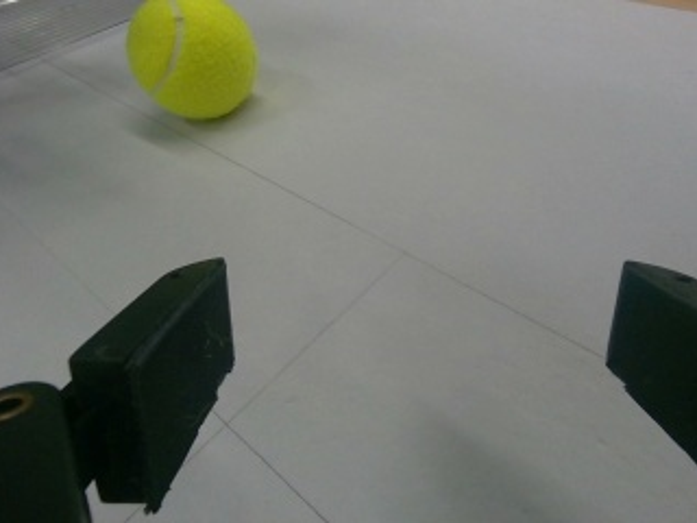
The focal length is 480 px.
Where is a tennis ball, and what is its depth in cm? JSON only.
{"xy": [188, 35], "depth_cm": 23.2}
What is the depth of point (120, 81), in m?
0.321
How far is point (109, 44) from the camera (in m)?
0.367
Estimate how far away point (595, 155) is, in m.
0.228
